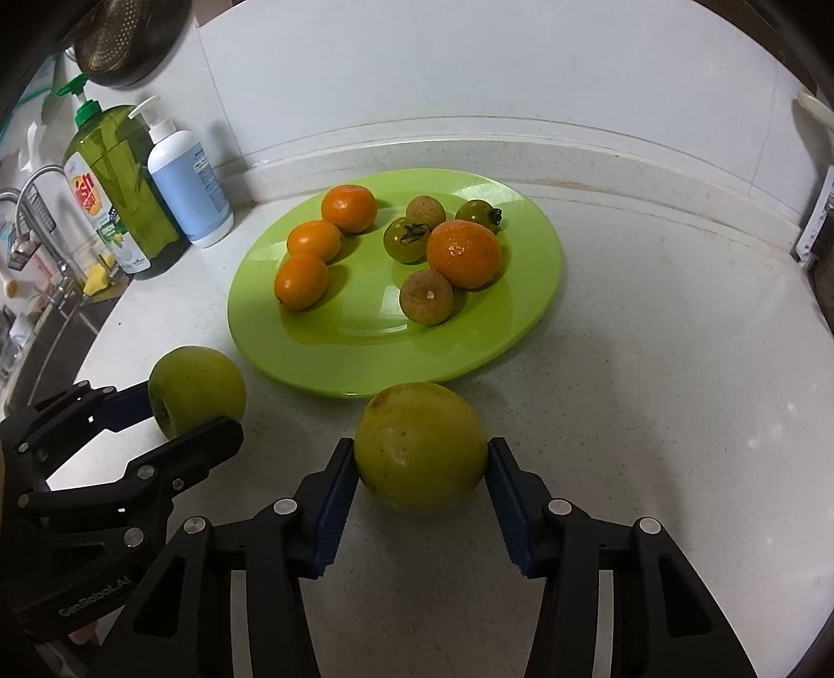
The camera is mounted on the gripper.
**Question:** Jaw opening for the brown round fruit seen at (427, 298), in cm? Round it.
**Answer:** 3

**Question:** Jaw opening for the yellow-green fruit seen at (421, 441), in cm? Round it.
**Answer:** 4

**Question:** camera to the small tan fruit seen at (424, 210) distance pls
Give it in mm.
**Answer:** 201

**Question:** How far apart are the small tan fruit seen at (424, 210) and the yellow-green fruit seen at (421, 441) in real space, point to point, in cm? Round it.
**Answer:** 16

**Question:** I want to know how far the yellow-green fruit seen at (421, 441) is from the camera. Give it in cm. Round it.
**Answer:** 9

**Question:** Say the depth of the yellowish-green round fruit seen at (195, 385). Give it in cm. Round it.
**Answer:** 11

